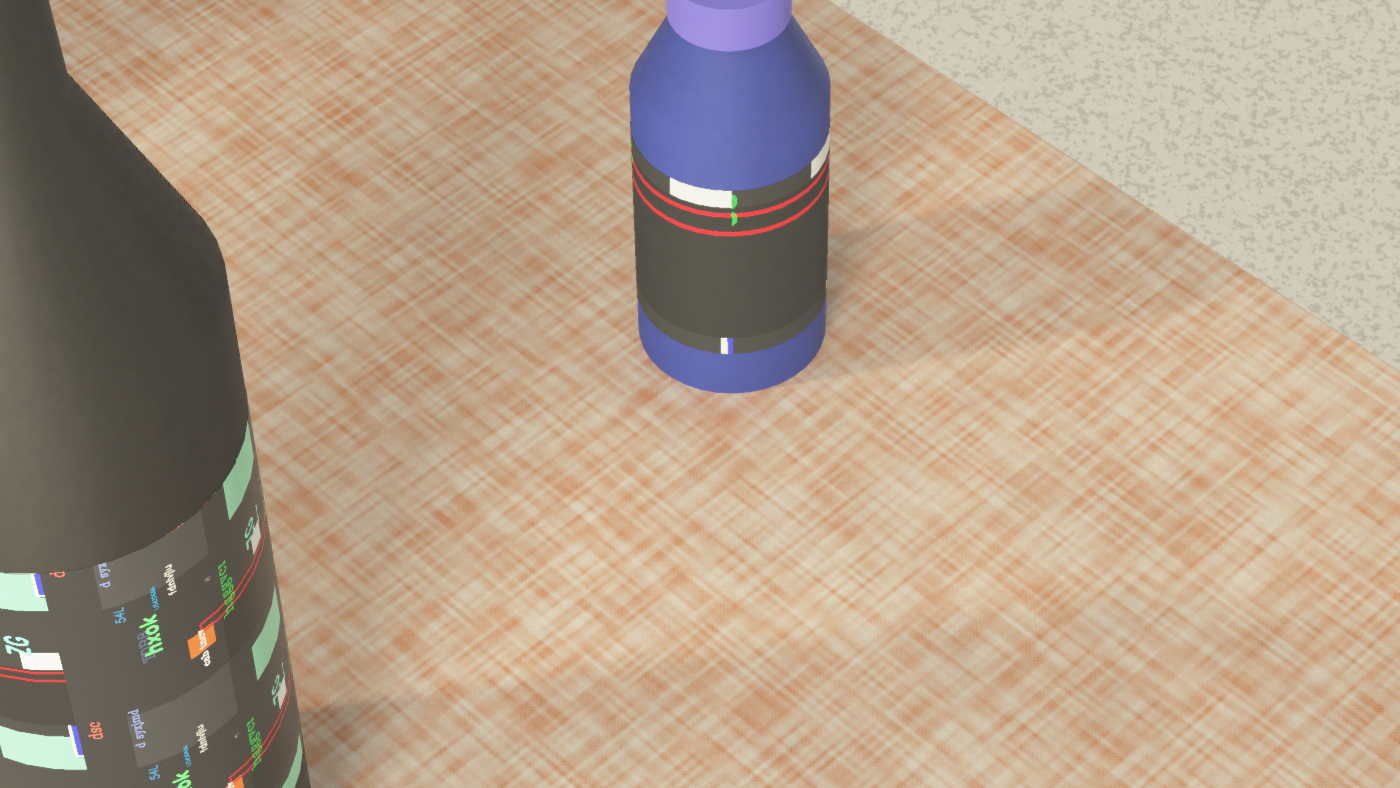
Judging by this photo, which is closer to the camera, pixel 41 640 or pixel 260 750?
pixel 41 640

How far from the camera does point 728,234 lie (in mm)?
845

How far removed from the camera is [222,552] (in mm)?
681

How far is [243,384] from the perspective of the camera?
2.227 feet

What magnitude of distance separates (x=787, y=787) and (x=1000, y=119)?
0.770ft

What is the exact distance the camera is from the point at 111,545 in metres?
0.655

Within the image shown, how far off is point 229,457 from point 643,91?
0.654 feet

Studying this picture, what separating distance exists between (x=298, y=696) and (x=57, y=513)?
188mm

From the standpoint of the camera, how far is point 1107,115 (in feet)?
7.355

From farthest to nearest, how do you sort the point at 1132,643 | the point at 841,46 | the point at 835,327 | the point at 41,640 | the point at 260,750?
the point at 841,46 > the point at 835,327 > the point at 1132,643 > the point at 260,750 > the point at 41,640

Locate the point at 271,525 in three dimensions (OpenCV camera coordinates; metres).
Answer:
(-0.107, 0.033, 0.860)

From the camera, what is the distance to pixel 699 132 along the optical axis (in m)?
0.824

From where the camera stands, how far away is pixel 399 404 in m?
0.887

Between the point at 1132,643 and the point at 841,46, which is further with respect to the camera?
the point at 841,46

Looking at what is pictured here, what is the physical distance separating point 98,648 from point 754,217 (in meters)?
0.232

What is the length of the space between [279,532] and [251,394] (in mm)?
48

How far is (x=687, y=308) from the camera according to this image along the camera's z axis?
0.868 m

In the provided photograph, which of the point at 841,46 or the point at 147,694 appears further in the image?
the point at 841,46

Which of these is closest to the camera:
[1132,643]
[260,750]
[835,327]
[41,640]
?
[41,640]

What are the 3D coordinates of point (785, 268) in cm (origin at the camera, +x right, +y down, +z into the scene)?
(2.1, -3.1, 85.9)

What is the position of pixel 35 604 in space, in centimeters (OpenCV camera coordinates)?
(-12.8, 4.0, 66.3)

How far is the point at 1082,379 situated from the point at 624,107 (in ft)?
0.521

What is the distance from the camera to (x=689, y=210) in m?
0.842
